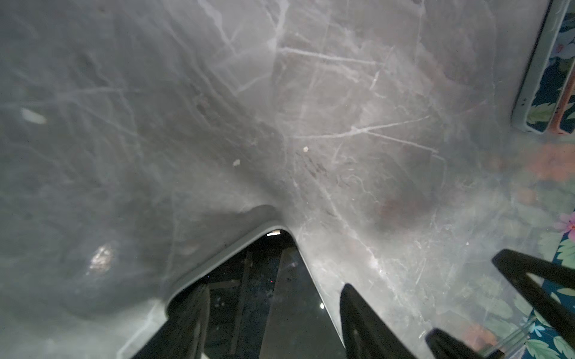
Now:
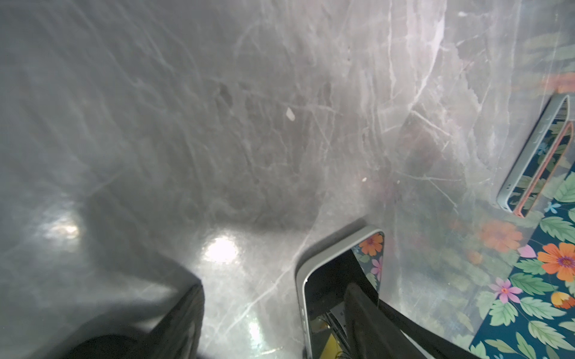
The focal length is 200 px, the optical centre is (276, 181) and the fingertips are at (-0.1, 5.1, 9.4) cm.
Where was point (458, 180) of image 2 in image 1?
[424, 118]
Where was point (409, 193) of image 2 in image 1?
[335, 158]
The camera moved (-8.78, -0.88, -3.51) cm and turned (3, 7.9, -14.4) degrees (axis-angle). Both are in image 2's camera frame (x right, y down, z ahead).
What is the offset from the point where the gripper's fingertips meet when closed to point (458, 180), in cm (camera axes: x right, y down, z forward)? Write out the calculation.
Same point in image 1: (424, 118)
Lens distortion: small
Without the rotation = (424, 118) rotated by (-3, -7.9, 14.4) degrees = (392, 166)
Shift in x = 392 − 458 = -66 px
Pixels from centre = 392 − 276 = 116 px
Depth = (focal length × move right − pixels from centre × move ahead) / shift = (200 × (-8.78) − 116 × (-3.51)) / (-66) = (-1756 − (-407.16)) / (-66) = -1348.84 / (-66) = 20.4 cm
Right of the camera = (x − centre x) × depth / focal length = (458 − 276) × 20.4 / 200 = 18.6 cm
Down from the camera = (y − centre y) × depth / focal length = (180 − 181) × 20.4 / 200 = -0.1 cm
From the fingertips = (right, down, depth) − fingertips = (18.6, -0.1, 20.4) − (-0.1, 5.1, 9.4) = (18.7, -5.2, 11.0) cm
Between the fingers? no
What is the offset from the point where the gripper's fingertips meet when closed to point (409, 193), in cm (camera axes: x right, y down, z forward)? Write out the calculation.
Same point in image 1: (335, 158)
Lens distortion: small
Without the rotation = (335, 158) rotated by (-3, -7.9, 14.4) degrees = (309, 180)
Shift in x = 309 − 409 = -100 px
Pixels from centre = 309 − 276 = 33 px
Depth = (focal length × move right − pixels from centre × move ahead) / shift = (200 × (-8.78) − 33 × (-3.51)) / (-100) = (-1756 − (-115.83)) / (-100) = -1640.17 / (-100) = 16.4 cm
Right of the camera = (x − centre x) × depth / focal length = (409 − 276) × 16.4 / 200 = 10.9 cm
Down from the camera = (y − centre y) × depth / focal length = (193 − 181) × 16.4 / 200 = 1.0 cm
From the fingertips = (right, down, depth) − fingertips = (10.9, 1.0, 16.4) − (-0.1, 5.1, 9.4) = (11.0, -4.1, 7.0) cm
Between the fingers? no
